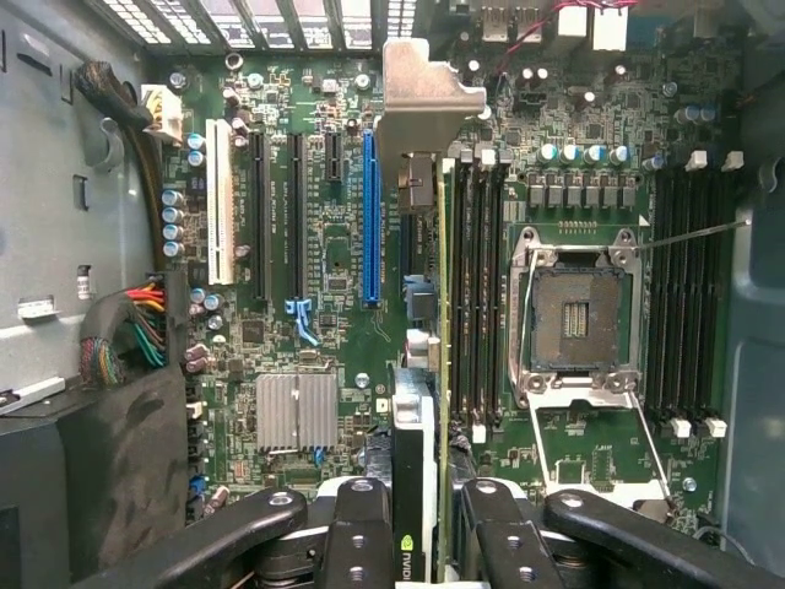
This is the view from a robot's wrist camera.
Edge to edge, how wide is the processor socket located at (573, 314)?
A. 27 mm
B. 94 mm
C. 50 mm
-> C. 50 mm
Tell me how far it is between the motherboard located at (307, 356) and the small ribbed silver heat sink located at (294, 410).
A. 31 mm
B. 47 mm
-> A. 31 mm
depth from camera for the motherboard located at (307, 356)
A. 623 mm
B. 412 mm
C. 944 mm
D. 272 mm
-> D. 272 mm
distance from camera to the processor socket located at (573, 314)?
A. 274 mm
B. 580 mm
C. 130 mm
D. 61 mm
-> A. 274 mm
